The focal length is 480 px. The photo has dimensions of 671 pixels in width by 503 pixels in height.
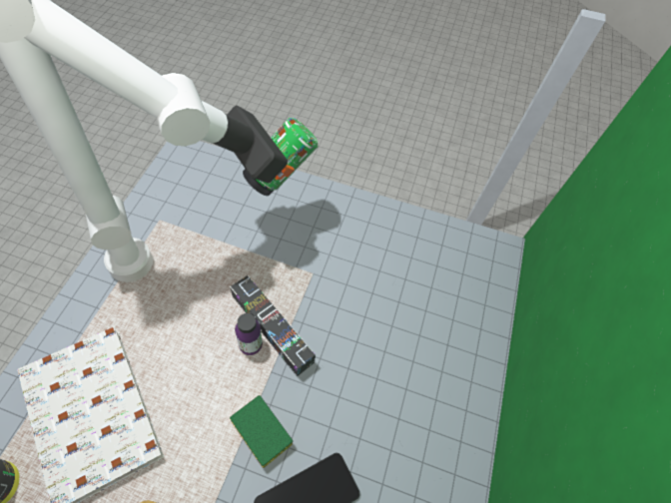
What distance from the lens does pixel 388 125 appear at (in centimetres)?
250.9

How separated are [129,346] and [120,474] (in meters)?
0.214

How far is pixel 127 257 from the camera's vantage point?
854mm

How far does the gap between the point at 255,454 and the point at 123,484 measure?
20.7 cm

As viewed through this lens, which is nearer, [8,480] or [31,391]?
[8,480]

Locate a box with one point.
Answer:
[274,325]

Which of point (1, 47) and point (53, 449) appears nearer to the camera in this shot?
point (1, 47)

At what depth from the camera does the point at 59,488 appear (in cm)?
68.3

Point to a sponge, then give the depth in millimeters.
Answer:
[261,431], 750 millimeters

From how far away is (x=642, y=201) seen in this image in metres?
0.590

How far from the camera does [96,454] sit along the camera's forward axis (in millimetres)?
711

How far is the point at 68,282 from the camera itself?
883mm

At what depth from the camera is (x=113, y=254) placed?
2.749ft

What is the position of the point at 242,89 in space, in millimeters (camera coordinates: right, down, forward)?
(-507, -879, 2566)

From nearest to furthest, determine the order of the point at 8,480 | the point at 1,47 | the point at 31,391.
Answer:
1. the point at 1,47
2. the point at 8,480
3. the point at 31,391

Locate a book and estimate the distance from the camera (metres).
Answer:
(88, 417), 0.737 metres

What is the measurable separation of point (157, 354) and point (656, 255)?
73.9 cm

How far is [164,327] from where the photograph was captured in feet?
2.797

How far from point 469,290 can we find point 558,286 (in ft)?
0.686

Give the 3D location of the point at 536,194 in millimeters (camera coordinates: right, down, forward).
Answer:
(958, -275, 2343)
